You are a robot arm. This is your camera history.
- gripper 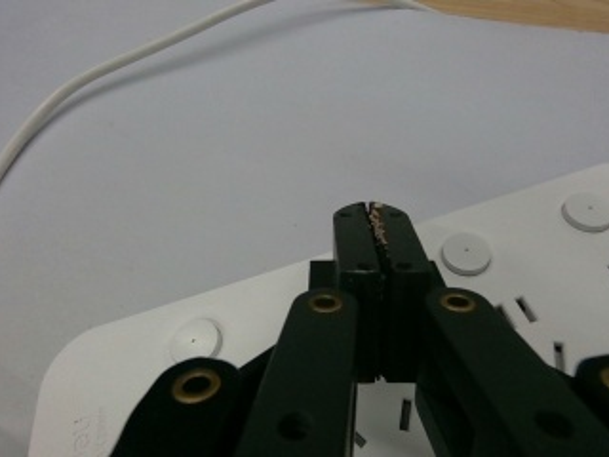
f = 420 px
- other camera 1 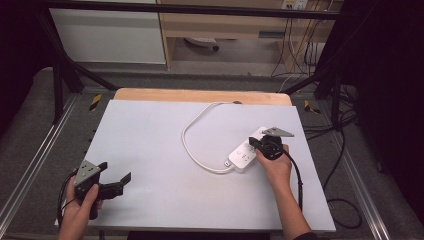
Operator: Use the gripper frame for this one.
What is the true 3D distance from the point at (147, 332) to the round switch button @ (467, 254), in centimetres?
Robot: ~9.8 cm
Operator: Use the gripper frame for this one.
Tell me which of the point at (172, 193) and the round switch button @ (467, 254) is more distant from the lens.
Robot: The point at (172, 193)
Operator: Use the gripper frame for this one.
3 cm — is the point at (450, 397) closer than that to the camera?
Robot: Nope
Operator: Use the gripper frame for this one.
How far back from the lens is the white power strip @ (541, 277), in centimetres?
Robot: ~11.4 cm
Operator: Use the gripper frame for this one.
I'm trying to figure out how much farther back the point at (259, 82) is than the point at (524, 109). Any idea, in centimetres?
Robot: ~5.3 cm
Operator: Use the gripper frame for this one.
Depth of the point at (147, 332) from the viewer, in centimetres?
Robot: ~12.7 cm
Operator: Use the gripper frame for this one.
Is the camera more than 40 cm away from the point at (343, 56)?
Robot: Nope
